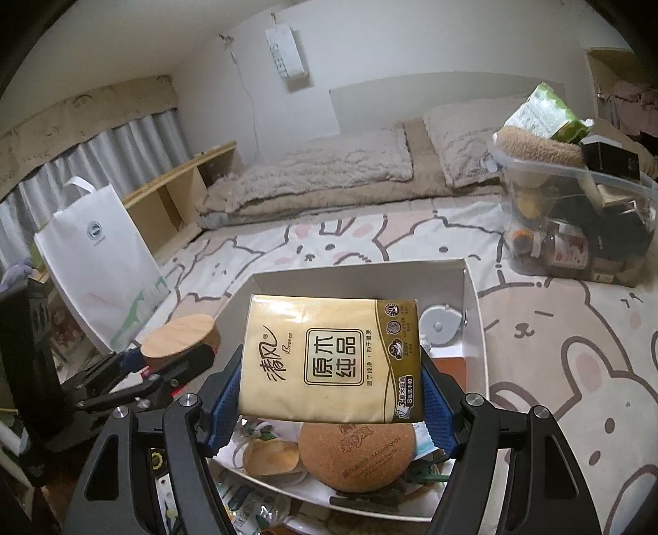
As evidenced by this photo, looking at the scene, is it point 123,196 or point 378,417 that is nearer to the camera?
point 378,417

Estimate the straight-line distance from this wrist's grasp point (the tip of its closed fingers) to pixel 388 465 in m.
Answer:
0.113

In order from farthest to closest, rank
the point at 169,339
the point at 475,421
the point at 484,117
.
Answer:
the point at 484,117 → the point at 169,339 → the point at 475,421

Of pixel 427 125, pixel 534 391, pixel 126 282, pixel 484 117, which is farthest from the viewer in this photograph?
pixel 427 125

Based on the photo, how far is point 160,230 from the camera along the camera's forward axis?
3.308ft

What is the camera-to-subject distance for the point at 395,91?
825 mm

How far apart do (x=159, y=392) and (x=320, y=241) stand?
544 mm

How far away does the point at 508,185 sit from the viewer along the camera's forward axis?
0.352m

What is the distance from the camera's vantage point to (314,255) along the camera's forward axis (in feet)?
1.917

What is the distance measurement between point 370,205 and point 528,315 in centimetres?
55.4

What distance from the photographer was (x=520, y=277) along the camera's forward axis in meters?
0.352

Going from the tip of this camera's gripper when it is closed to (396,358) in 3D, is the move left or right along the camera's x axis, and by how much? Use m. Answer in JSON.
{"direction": "right", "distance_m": 0.024}

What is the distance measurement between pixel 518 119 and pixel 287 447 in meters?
0.561

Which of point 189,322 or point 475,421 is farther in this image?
point 189,322

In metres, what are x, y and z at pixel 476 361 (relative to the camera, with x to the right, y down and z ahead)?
(0.131, 0.070, 0.195)

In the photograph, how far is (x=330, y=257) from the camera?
561mm

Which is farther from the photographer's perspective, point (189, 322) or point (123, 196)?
point (123, 196)

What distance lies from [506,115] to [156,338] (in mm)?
1047

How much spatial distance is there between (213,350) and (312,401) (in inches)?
4.18

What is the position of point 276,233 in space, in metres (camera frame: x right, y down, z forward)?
(-0.162, -0.143, 0.722)

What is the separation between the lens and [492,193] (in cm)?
59.9

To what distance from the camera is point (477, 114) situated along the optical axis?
0.625 m

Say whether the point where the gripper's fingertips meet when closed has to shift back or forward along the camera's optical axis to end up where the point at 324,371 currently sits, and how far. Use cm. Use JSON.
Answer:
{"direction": "back", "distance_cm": 4.0}

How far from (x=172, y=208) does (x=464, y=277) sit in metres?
1.292

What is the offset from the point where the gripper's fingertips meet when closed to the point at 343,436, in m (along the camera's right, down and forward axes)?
(0.009, 0.090, 0.053)

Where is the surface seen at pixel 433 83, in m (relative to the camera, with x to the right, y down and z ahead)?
(0.427, -0.835, 0.755)

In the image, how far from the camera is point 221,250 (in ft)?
2.465
